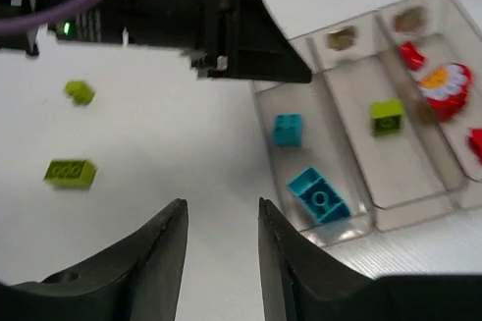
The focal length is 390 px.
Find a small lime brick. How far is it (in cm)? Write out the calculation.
Position in the image: (65, 174)
Opposite edges: (70, 160), (70, 187)
Size in the image = 187 − 160 = 27 px
True size ≈ 3.7 cm
Distance = focal length × true size / size in the image = 390 × 3.7 / 27 = 53.4 cm
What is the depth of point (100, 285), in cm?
6.9
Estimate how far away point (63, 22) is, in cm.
26.0
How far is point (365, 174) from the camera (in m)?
0.41
